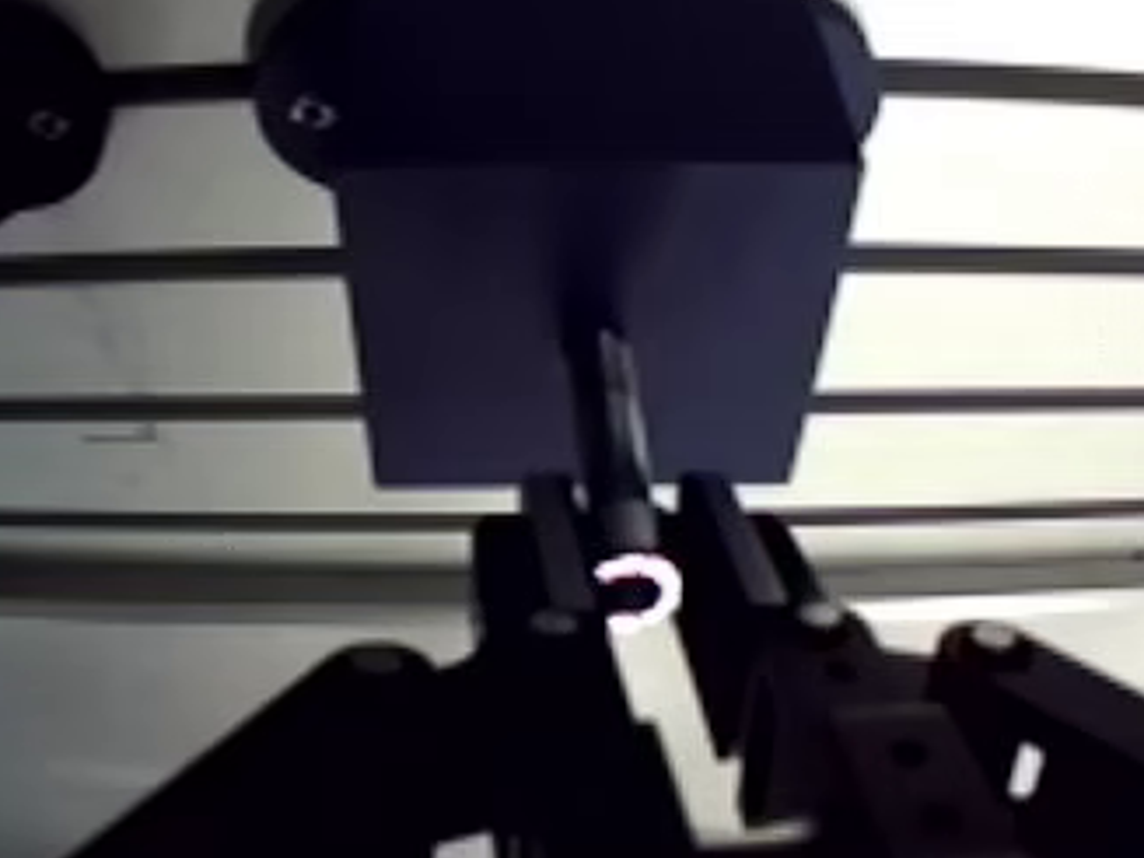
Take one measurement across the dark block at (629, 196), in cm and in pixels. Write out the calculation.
True span ~ 7.2 cm
Endpoints: (338, 199), (852, 194)
Span in pixels = sqrt((852 - 338)**2 + (199 - 194)**2) = 514 px
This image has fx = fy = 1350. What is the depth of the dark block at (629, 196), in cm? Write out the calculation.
Depth = focal length * true span / span in pixels = 1350 * 7.2 / 514 = 18.9 cm
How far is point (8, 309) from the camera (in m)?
0.311
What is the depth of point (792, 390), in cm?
21.3
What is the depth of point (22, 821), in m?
0.538
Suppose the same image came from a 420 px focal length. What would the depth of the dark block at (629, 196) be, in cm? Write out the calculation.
Depth = focal length * true span / span in pixels = 420 * 7.2 / 514 = 5.9 cm
